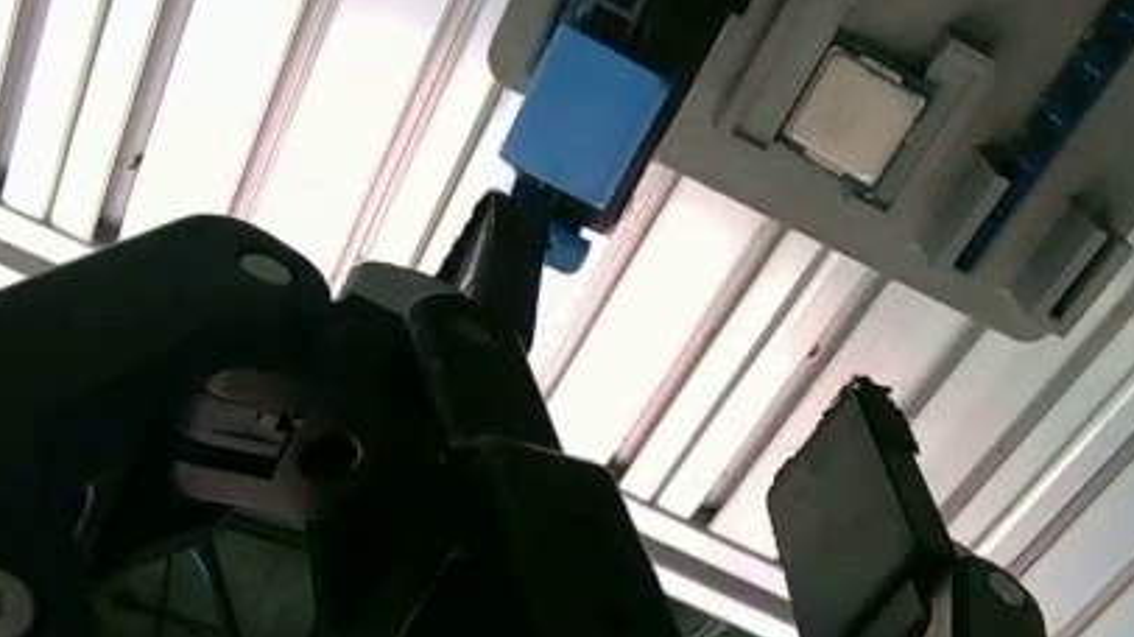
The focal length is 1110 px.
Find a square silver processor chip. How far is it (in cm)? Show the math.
Position in the image: (853, 118)
Edges: (822, 166), (883, 69)
Size in the image = √((883 − 822)² + (166 − 69)²) = 115 px
Actual size ≈ 3.3 cm
Distance from the camera = focal length × actual size / size in the image = 1110 × 3.3 / 115 = 31.9 cm
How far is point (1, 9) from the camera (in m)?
0.346
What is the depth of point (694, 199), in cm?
36.6
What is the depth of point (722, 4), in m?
0.184
